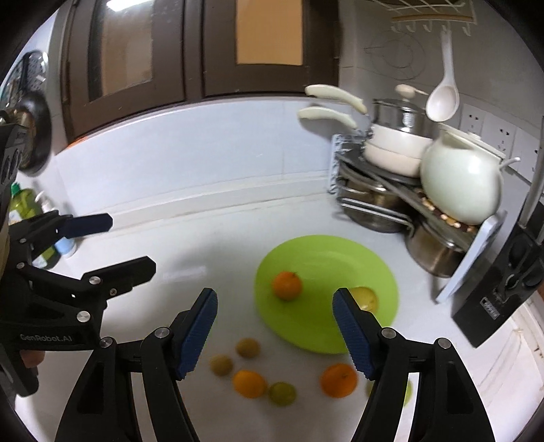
Which one is more in the foreground, pixel [346, 271] or the yellow-green fruit at [366, 296]?
The yellow-green fruit at [366, 296]
Tell me the distance from the viewpoint to pixel [142, 315]. Use centimetres. Roughly is fine.
Around 26 cm
how far is the green plate at [323, 251] from pixel [142, 315] in real life
Use centimetres. Roughly is fine.
Around 32 cm
Of the two, pixel [245, 211] and pixel [334, 117], which one is farther back?
Pixel [245, 211]
Range to the green plate at [323, 251]? Use centimetres. Roughly is fine.
Around 36 cm
Find the distance between pixel [280, 239] and the camera. Use centimetres. Roughly is fine.
Around 40 cm
Could you work out the distance between pixel [280, 239] and the yellow-green fruit at [366, 296]? Use centimetres. Roughly is fine.
Around 21 cm
